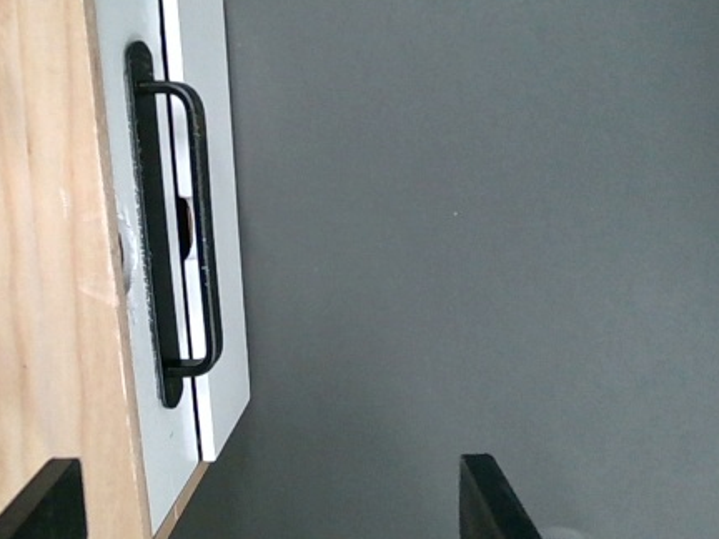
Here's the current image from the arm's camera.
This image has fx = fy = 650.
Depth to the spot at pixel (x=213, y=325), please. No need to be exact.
36 centimetres.
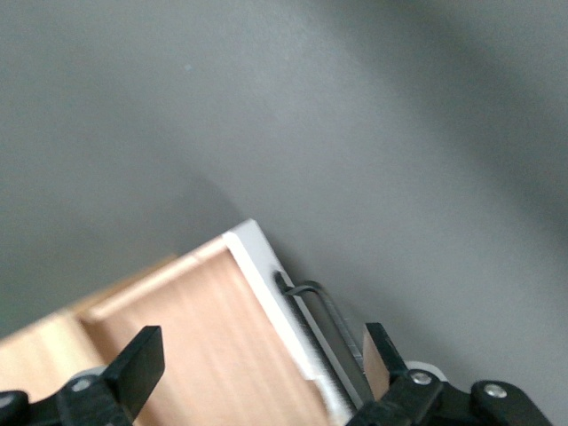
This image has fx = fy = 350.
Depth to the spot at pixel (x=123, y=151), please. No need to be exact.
49 centimetres.
